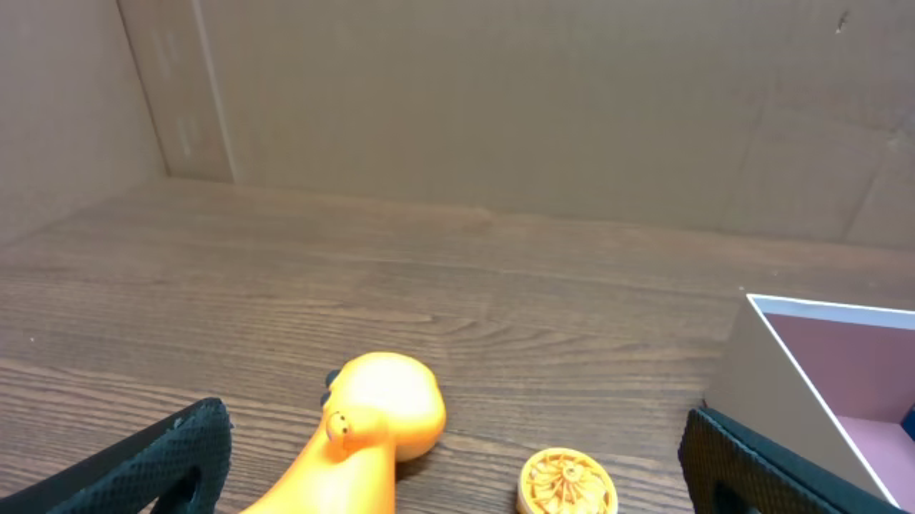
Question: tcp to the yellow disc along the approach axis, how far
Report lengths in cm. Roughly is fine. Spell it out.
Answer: ten centimetres

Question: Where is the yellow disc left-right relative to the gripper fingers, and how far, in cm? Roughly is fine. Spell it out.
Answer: right: six centimetres

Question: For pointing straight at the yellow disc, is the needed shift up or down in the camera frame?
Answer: down

